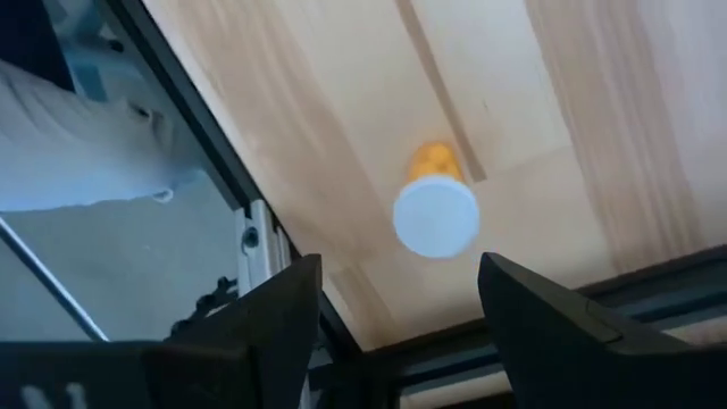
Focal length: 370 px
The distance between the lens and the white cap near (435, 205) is 11 cm.
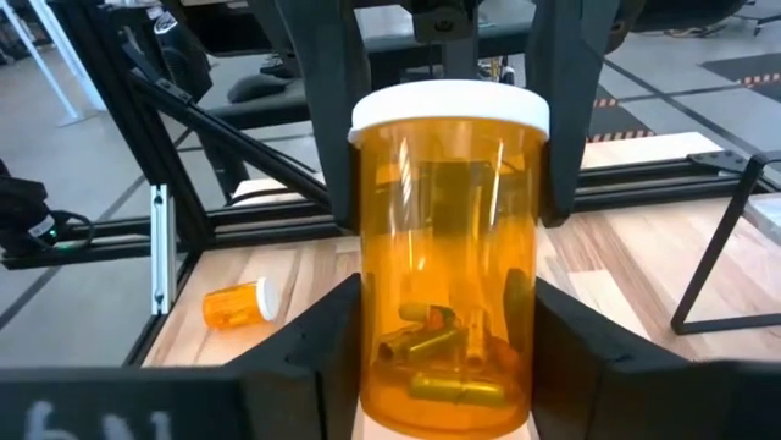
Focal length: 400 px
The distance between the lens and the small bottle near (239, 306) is 41 cm.
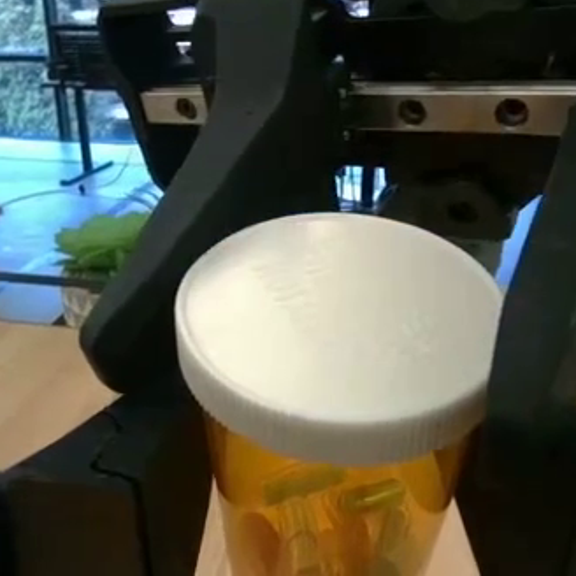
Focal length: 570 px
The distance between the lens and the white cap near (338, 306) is 8 cm.
